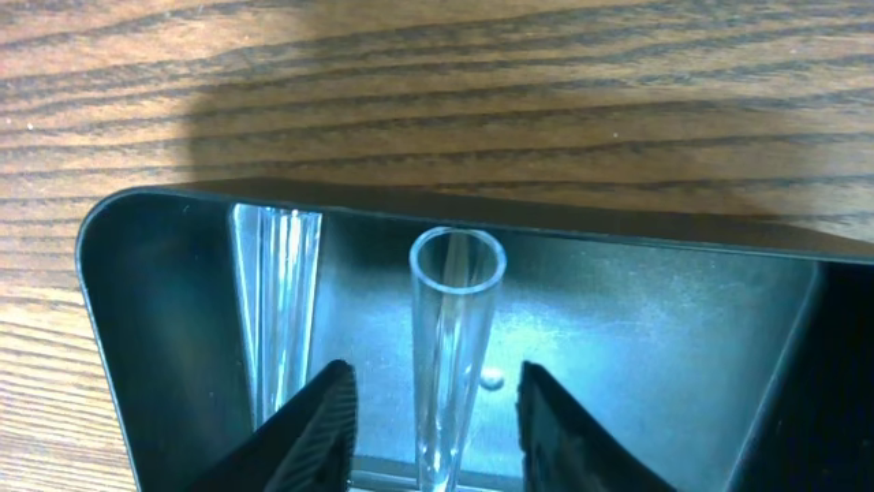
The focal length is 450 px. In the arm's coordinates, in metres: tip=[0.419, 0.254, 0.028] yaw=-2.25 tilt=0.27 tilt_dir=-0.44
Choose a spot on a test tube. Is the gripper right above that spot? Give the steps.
Test tube: at (458, 308)
Where the gripper would land: (455, 308)
Error right in the image ≈ 0.000 m
Error up in the image ≈ 0.000 m
Image right, in the arm's axes = (cos(yaw), sin(yaw)) = (cos(-2.25), sin(-2.25)) = (-0.628, -0.778)
Image up, in the arm's axes = (-sin(yaw), cos(yaw)) = (0.778, -0.628)
Move = error right × image right + error up × image up = 0.000 × (-0.628, -0.778) + 0.000 × (0.778, -0.628) = (0.000, 0.000) m
New position = tip + move = (0.419, 0.254) + (0.000, 0.000) = (0.419, 0.254) m
Length of the move = √(0.000² + 0.000²) = 0.000 m
Lined up (within 0.02 m)? 0.000 < 0.02, so yes
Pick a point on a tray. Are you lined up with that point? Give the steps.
Tray: at (138, 315)
Where the gripper would land: (455, 308)
Error right in the image ≈ -0.076 m
Error up in the image ≈ 0.011 m
Image right, in the arm's axes = (cos(yaw), sin(yaw)) = (cos(-2.25), sin(-2.25)) = (-0.628, -0.778)
Image up, in the arm's axes = (-sin(yaw), cos(yaw)) = (0.778, -0.628)
Move = error right × image right + error up × image up = -0.076 × (-0.628, -0.778) + 0.011 × (0.778, -0.628) = (0.056, 0.052) m
New position = tip + move = (0.419, 0.254) + (0.056, 0.052) = (0.475, 0.306) m
Length of the move = √(0.056² + 0.052²) = 0.076 m
Lined up (within 0.02 m)? 0.076 ≥ 0.02, so no
